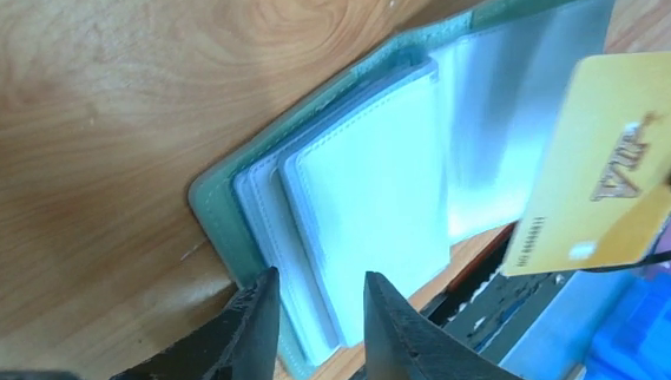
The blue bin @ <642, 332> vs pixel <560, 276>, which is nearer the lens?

pixel <560, 276>

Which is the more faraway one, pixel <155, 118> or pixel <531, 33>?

pixel <531, 33>

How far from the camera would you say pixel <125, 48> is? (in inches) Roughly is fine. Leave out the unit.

4

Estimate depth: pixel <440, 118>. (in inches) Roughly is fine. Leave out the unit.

6

